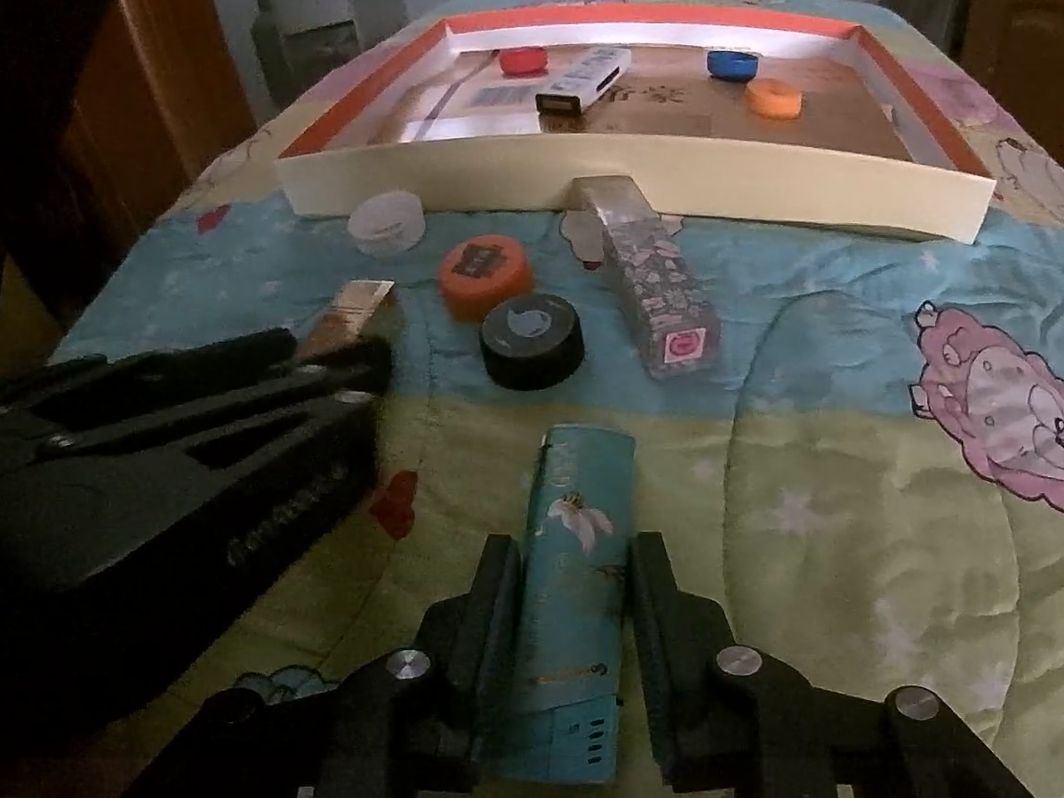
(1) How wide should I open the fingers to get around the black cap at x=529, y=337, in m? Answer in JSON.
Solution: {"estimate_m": 0.028}
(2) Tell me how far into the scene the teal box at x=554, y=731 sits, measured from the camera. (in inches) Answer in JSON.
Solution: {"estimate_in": 3.8}
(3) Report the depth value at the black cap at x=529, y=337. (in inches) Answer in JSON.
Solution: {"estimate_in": 6.3}
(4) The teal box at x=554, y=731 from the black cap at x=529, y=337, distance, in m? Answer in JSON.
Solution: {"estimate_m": 0.102}
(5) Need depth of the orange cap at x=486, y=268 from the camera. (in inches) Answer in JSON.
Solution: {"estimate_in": 7.0}
